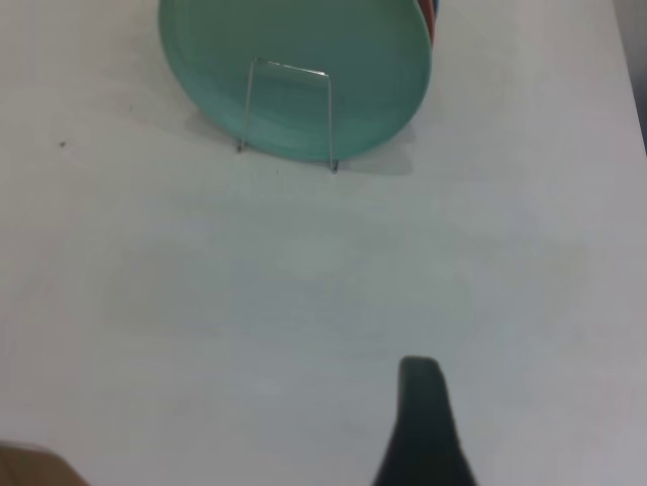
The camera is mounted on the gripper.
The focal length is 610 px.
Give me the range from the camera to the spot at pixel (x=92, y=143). 53.7 centimeters
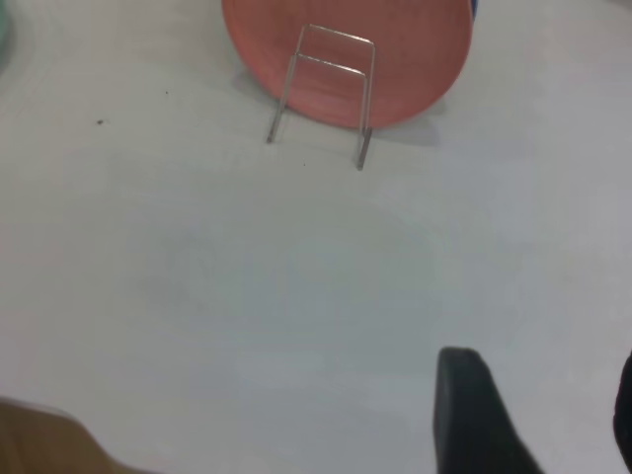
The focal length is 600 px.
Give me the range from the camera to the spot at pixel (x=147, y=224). 49.0 centimeters
